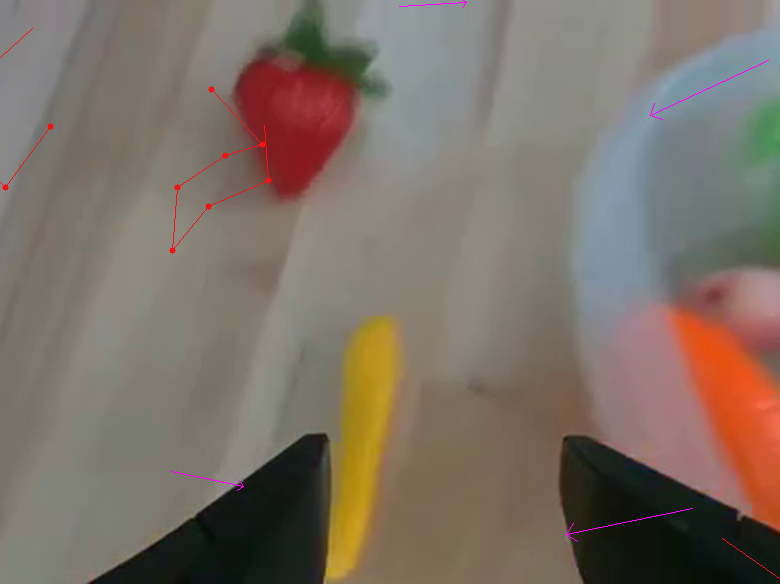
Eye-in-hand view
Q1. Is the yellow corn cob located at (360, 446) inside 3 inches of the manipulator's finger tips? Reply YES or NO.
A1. YES.

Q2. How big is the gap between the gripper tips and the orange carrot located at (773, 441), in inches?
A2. About 2.9 inches.

